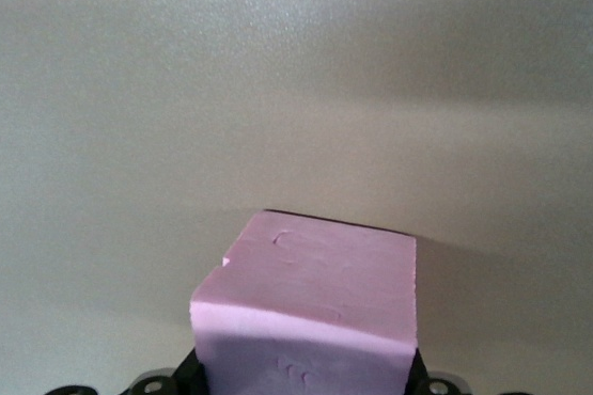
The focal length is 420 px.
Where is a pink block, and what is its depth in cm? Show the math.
Position in the image: (305, 315)
Edges: (194, 332), (416, 332)
Span in pixels = 416 - 194 = 222 px
True span: about 6.1 cm
Distance from the camera = focal length * true span / span in pixels = 420 * 6.1 / 222 = 11.5 cm
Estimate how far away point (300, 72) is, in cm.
14.4
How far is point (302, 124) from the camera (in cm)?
15.1
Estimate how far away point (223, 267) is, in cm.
12.5
